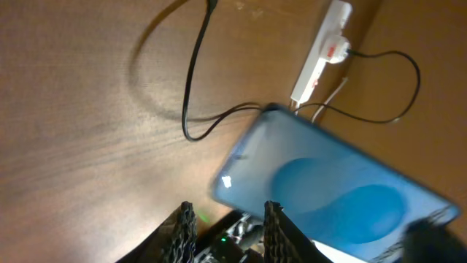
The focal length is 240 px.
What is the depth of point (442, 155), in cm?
68.4
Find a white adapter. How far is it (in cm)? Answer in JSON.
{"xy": [328, 51], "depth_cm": 44.4}
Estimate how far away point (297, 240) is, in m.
0.07
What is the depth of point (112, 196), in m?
0.26
